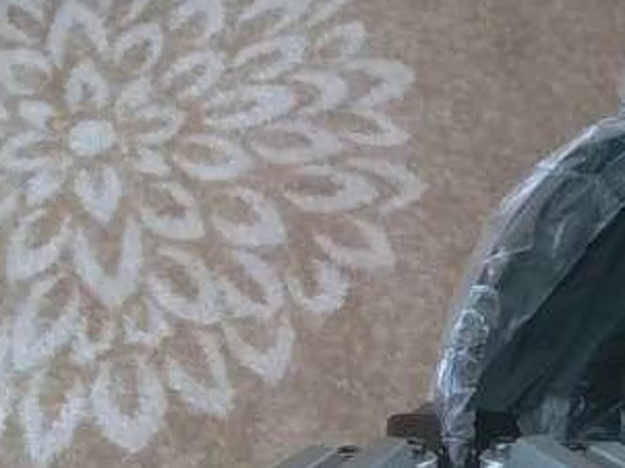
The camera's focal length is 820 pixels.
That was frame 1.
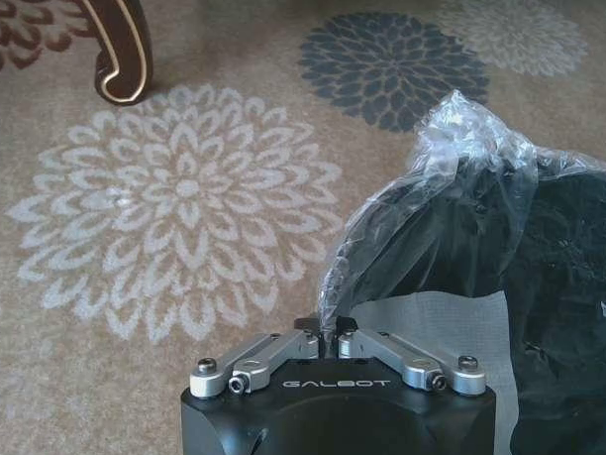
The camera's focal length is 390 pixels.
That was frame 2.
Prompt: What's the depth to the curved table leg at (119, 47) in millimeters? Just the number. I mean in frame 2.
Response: 566

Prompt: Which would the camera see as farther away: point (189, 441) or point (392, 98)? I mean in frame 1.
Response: point (392, 98)

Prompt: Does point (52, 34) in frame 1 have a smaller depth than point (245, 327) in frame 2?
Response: No.

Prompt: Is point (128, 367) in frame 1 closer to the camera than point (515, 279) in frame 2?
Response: No.

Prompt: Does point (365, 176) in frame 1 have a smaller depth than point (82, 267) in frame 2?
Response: No.

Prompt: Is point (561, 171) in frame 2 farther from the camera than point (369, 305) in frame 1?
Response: No.

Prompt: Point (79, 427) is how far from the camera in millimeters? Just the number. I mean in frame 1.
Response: 479

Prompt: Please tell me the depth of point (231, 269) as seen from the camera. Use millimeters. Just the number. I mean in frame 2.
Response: 503

